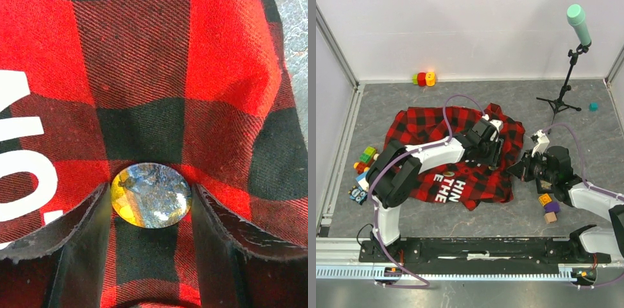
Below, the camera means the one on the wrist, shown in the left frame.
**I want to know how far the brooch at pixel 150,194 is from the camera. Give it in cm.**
about 13.6 cm

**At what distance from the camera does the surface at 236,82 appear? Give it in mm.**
about 112 mm

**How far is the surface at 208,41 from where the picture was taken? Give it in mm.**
about 106 mm

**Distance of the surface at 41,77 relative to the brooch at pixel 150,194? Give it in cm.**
about 7.2 cm

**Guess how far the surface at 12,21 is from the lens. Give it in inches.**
about 4.1 in

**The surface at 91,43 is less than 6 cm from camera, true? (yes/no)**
no

